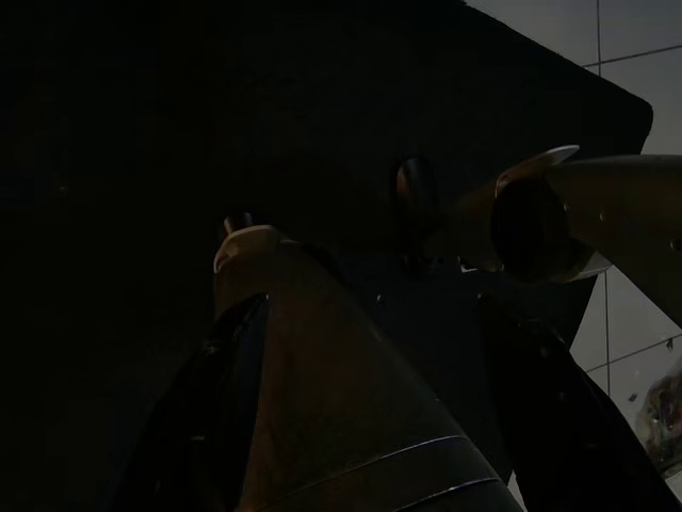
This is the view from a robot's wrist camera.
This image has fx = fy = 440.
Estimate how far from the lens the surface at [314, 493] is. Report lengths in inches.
3.9 in
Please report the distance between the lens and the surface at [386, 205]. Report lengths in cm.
60.8 cm
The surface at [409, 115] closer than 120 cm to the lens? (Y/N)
Y
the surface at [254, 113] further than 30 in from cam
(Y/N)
N
